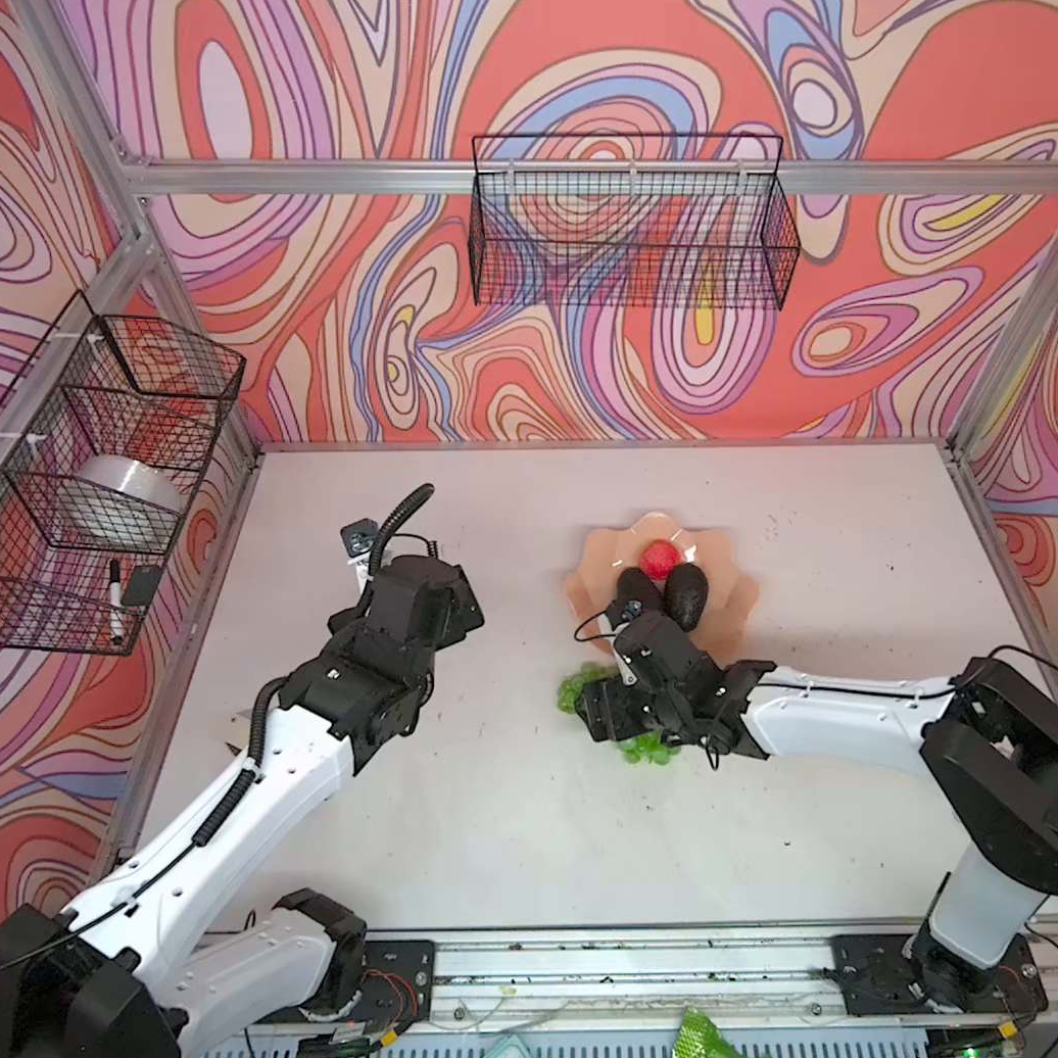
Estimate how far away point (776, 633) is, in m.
1.018
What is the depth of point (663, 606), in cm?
99.8
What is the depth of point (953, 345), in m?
1.154
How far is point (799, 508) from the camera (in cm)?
115.9
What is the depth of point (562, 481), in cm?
127.5
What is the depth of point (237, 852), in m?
0.459
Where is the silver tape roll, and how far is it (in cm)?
(126, 497), 71.1 cm
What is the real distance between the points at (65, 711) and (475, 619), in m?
0.482
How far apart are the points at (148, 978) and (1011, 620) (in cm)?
105.5
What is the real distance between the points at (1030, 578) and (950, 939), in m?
0.662
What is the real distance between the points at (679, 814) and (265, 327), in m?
0.879
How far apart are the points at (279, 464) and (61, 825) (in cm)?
60.9
